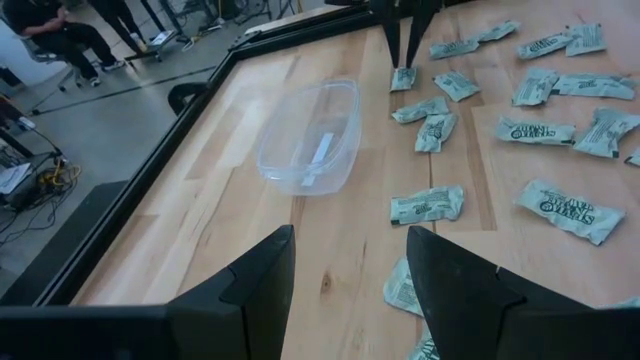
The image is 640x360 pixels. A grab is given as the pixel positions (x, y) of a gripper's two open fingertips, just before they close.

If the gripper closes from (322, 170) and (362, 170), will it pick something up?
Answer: Yes

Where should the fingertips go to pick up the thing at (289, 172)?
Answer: [[253, 201], [286, 163]]

